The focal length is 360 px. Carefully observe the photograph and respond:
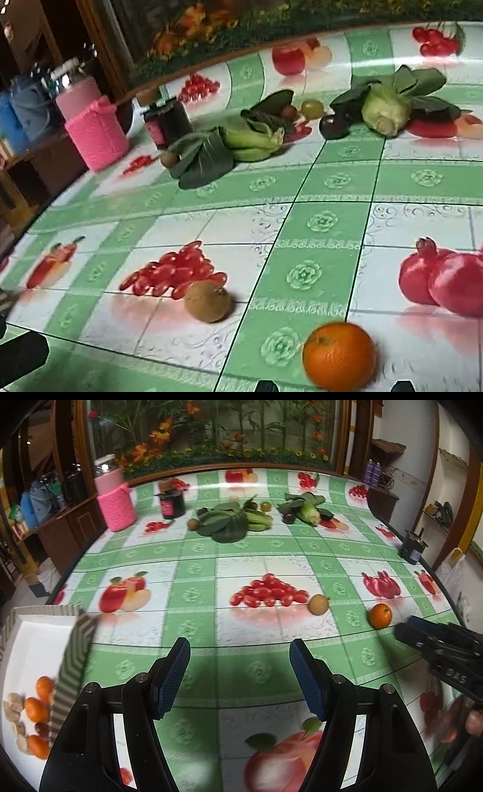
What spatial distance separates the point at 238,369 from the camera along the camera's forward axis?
0.558 ft

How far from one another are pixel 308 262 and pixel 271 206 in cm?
7.7

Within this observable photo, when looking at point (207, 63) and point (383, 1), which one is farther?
point (207, 63)

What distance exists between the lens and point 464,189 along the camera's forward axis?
225 mm

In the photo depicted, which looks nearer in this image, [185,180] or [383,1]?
[185,180]

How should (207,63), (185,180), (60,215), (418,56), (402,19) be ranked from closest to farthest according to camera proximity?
(185,180), (418,56), (60,215), (402,19), (207,63)

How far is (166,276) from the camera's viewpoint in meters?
0.258

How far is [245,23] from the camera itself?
1263mm

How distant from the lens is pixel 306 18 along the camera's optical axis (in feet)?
3.902

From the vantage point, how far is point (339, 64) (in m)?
0.493

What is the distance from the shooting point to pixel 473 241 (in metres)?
0.182

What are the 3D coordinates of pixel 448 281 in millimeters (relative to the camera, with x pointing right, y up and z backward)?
(109, -42, -165)

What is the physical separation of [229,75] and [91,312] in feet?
1.450

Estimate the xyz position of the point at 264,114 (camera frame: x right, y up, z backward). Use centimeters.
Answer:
(2.2, 9.1, -39.7)

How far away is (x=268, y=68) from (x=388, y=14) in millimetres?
773

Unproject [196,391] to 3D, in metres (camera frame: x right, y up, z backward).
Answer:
(-0.027, -0.097, -0.167)

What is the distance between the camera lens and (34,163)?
1.648 meters

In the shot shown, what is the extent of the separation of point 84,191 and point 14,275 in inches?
6.50

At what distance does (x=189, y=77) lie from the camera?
2.048 feet

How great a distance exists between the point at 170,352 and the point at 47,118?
5.513ft

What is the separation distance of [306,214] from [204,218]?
0.091 meters

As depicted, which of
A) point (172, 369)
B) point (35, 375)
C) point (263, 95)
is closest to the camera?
point (172, 369)

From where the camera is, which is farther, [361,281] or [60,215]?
[60,215]
